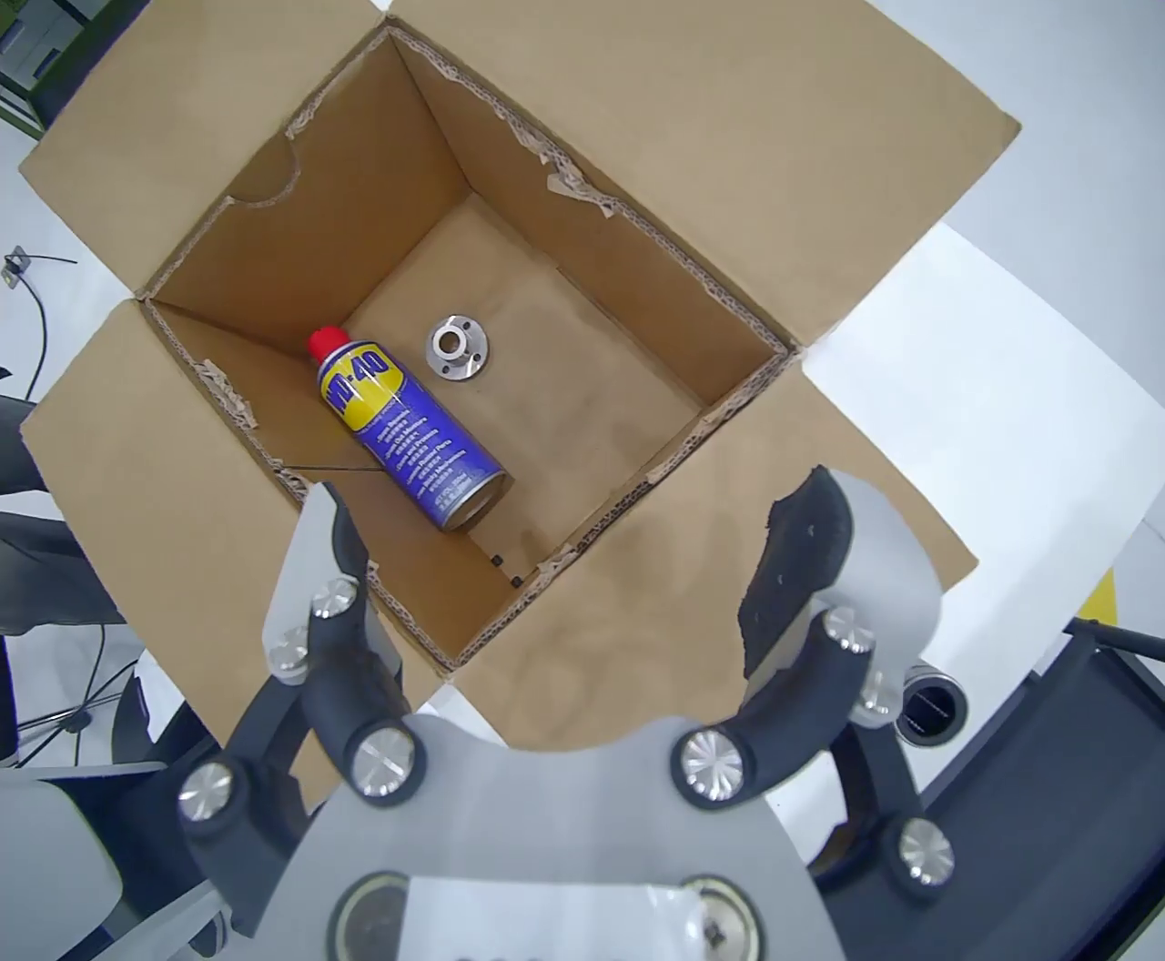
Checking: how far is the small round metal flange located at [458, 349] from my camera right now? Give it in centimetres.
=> around 38.1 cm
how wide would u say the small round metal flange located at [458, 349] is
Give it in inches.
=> around 2.3 in
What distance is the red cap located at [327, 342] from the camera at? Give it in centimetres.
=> around 34.9 cm
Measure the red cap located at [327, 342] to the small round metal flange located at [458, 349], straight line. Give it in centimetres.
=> around 10.5 cm
